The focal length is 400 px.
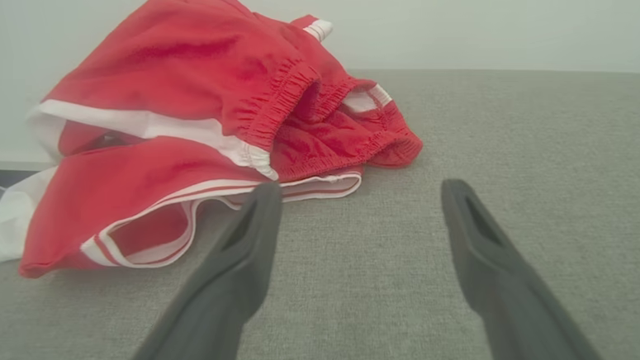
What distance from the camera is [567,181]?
283mm

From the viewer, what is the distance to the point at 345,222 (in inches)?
10.54

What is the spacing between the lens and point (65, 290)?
25.4cm

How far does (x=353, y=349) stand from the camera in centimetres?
20.7

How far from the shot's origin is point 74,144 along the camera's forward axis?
0.323 m

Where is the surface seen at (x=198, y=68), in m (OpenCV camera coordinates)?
(-0.079, -0.073, 0.275)

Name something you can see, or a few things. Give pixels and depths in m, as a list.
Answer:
- garment (204,121): 0.278 m

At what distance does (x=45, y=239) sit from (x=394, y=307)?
0.184 m

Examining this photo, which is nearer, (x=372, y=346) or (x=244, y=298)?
(x=244, y=298)

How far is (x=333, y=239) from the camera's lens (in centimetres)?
25.8

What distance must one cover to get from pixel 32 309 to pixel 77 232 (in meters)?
0.066

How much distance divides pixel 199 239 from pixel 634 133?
37.1 cm

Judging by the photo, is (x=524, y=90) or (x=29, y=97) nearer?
(x=524, y=90)

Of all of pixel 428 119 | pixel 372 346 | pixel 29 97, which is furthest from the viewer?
pixel 29 97

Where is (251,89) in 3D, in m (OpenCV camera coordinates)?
(-0.043, -0.058, 0.263)

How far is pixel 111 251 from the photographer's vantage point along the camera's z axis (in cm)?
21.5

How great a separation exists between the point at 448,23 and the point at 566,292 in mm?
522

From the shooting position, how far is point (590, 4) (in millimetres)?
572
